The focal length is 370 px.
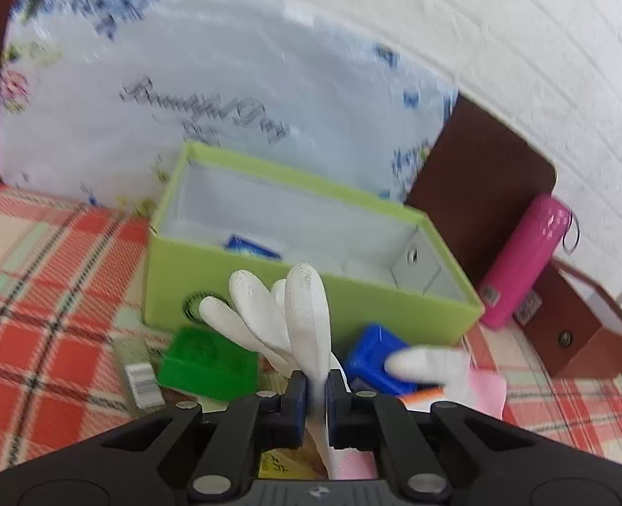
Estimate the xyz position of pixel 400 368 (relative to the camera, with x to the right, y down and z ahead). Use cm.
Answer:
(6.1, 7.8, 23.5)

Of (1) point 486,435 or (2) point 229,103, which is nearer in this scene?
(1) point 486,435

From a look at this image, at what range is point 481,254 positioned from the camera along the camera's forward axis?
0.477 meters

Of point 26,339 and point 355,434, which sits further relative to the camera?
point 26,339

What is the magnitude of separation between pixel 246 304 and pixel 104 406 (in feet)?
0.453

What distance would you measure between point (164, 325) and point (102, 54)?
264 millimetres

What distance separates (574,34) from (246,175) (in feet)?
1.507

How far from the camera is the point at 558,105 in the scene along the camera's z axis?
380mm

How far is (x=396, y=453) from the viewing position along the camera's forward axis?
0.066m

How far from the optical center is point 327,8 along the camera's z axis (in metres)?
0.304

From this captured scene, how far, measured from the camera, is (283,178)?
0.365 meters

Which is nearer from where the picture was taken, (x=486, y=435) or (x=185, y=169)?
(x=486, y=435)

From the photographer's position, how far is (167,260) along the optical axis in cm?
21.9

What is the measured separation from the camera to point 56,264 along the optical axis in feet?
0.853

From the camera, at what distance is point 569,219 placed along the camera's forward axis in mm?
398

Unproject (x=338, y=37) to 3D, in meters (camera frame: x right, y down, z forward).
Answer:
(0.025, -0.207, 0.304)

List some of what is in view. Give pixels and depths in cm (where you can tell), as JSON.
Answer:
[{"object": "blue case", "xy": [375, 357], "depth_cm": 24.8}, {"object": "brown box", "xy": [584, 324], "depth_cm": 38.6}, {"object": "open green box", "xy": [304, 255]}, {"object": "pink cuff", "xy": [355, 464]}]

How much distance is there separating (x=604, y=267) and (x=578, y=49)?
1.531 ft
